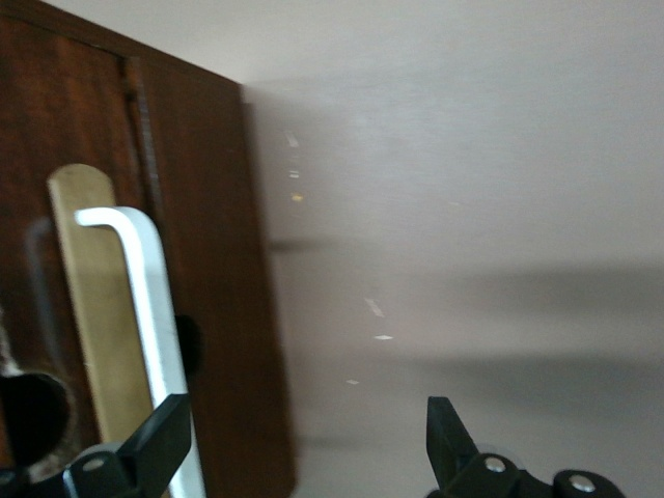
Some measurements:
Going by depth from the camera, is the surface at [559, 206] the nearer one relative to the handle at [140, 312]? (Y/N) N.
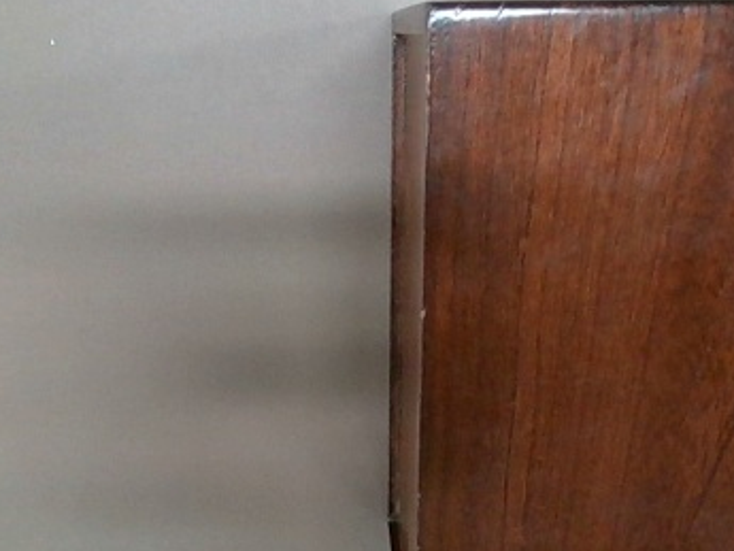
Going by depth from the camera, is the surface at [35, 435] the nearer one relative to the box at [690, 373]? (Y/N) N.
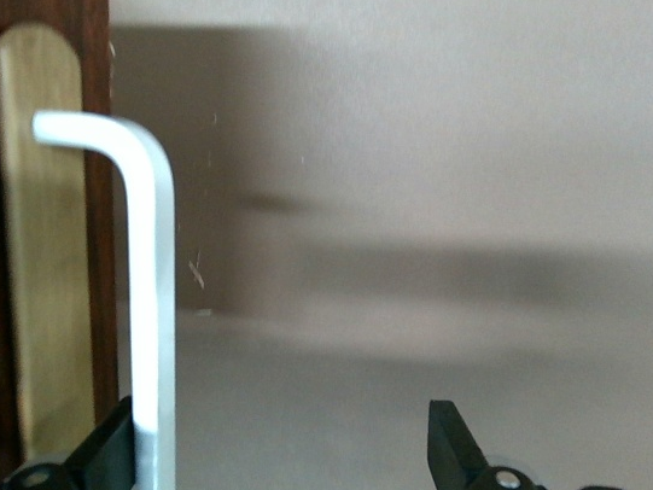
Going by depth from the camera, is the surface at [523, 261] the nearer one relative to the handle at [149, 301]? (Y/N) N.
